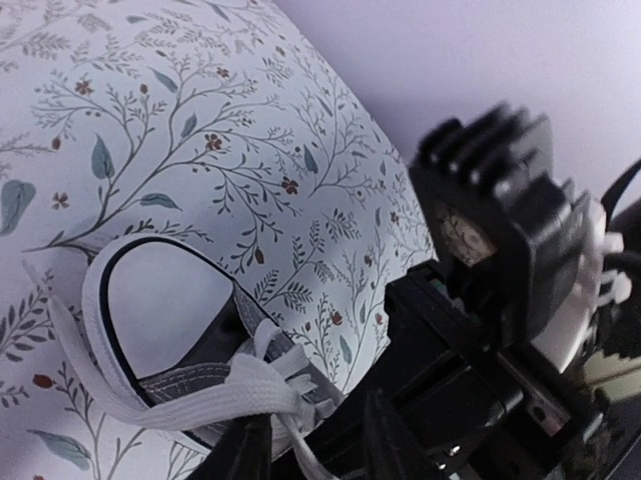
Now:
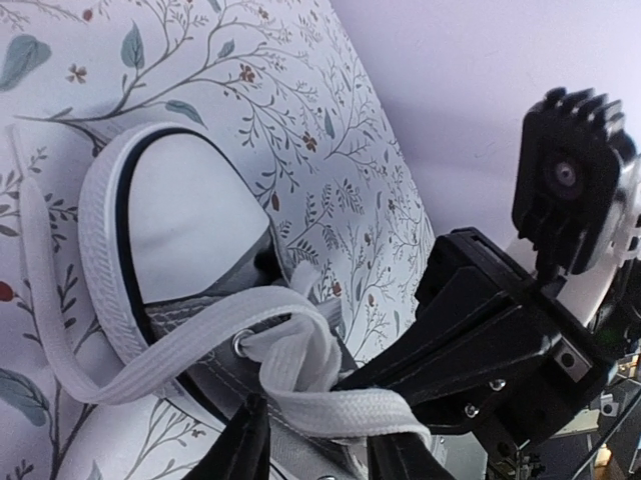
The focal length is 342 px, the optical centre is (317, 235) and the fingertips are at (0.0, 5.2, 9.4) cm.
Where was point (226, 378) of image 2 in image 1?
[212, 426]
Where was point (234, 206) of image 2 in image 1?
[193, 292]
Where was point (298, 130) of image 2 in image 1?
[276, 178]
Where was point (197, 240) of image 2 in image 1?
[164, 328]
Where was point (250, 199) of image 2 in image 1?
[212, 278]
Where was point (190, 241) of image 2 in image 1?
[159, 330]
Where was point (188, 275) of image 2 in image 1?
[163, 355]
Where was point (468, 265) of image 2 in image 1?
[414, 319]
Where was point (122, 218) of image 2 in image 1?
[108, 324]
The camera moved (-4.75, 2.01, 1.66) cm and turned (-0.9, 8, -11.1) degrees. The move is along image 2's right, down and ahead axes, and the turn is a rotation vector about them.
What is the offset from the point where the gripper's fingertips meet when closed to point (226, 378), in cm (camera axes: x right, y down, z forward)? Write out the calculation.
Match in image 1: (212, 426)
Lens distortion: too large to triangulate
Depth: about 9.8 cm
Right of the camera: about -2.8 cm
Down from the camera: about 4.5 cm
From the fingertips = (right, down, depth) - fingertips = (-2.8, 4.5, 9.8) - (0.0, 5.2, 9.4) = (-2.8, -0.7, 0.4) cm
If I closed now, would that point be between the fingertips? maybe
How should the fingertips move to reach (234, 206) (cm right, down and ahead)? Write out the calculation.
Match in image 1: (193, 292)
Lens distortion: small
Corrected for the turn = (193, 292) rotated by (0.9, -8, 11.1) degrees = (127, 259)
Parallax in x = 127 - 234 = -107 px
Pixels from centre = 127 - 317 = -190 px
Depth = (focal length * move right - pixels from centre * move ahead) / parallax = (342 * (-4.75) - (-190) * 1.66) / (-107) = (-1624.5 - (-315.4)) / (-107) = -1309.1 / (-107) = 12.2 cm
Right of the camera = (x - centre x) * depth / focal length = (234 - 317) * 12.2 / 342 = -3.0 cm
Down from the camera = (y - centre y) * depth / focal length = (206 - 235) * 12.2 / 342 = -1.0 cm
From the fingertips = (right, down, depth) - fingertips = (-3.0, -1.0, 12.2) - (0.0, 5.2, 9.4) = (-3.0, -6.2, 2.8) cm
If I closed now, would that point be between the fingertips? no
